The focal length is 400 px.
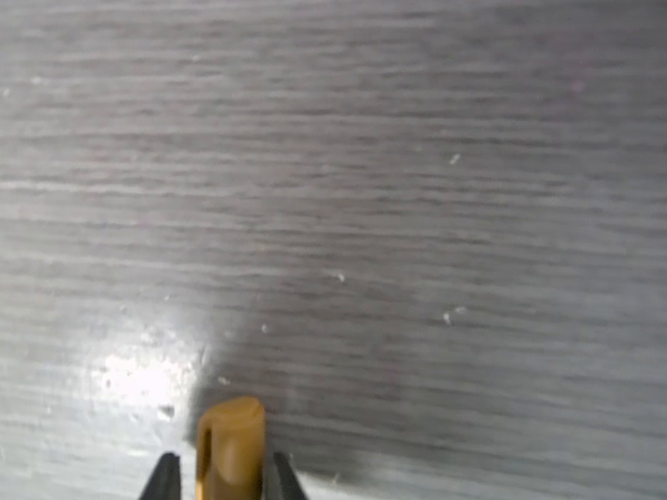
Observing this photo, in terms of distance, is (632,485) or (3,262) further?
(632,485)

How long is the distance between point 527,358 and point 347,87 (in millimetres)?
67

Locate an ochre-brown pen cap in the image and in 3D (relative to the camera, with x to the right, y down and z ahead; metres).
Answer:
(231, 470), at (-0.023, 0.047, 0.087)

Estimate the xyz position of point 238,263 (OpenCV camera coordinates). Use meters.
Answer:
(-0.023, 0.003, 0.090)

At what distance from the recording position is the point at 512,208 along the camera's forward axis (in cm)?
9.2

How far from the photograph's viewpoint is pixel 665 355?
10.1 cm

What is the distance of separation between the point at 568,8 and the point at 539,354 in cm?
6.3

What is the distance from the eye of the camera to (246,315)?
0.305ft

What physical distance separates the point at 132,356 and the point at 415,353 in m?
0.069

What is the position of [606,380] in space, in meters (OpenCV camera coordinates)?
(0.054, 0.026, 0.102)

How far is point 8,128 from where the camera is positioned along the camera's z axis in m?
0.078

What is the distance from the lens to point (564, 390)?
102 millimetres

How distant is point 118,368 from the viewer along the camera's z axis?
0.306 feet

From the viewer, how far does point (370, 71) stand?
8.4cm

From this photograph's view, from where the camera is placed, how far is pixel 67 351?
91mm

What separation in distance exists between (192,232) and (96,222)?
0.080 feet

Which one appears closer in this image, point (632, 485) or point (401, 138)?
point (401, 138)

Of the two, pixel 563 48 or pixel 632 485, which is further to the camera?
pixel 632 485
